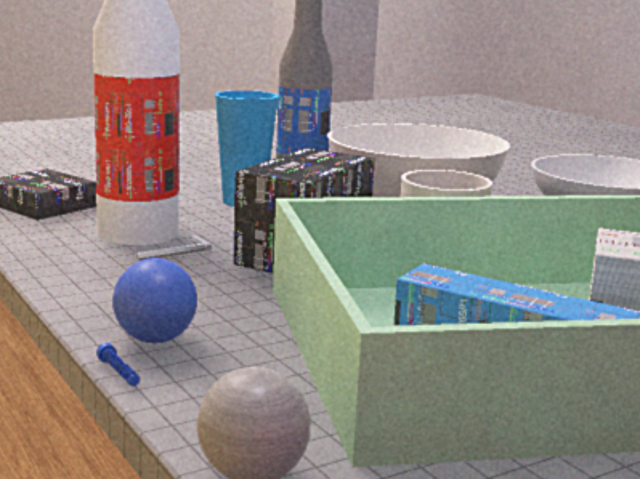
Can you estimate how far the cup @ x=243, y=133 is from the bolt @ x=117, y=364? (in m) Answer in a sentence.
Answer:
The 3D distance between the bolt @ x=117, y=364 and the cup @ x=243, y=133 comes to 0.410 meters.
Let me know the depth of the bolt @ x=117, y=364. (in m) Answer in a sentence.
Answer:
Relative to the camera, the bolt @ x=117, y=364 sits at a depth of 0.557 meters.
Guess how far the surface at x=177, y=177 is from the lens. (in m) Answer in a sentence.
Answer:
The surface at x=177, y=177 has a depth from the camera of 0.827 meters.
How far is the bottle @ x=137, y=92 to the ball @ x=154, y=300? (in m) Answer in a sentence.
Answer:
Taking depth into account, the bottle @ x=137, y=92 and the ball @ x=154, y=300 are 0.259 meters apart.
